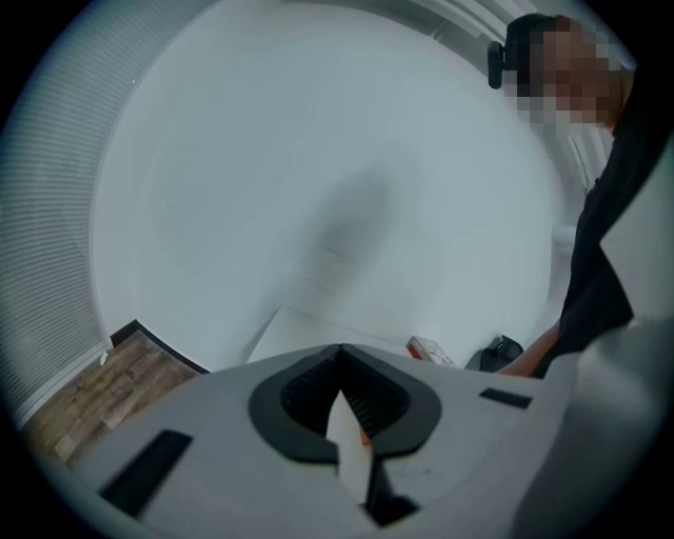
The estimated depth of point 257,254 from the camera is 583 mm.
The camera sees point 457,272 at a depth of 648 mm.
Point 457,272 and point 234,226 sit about 993 mm from each other.
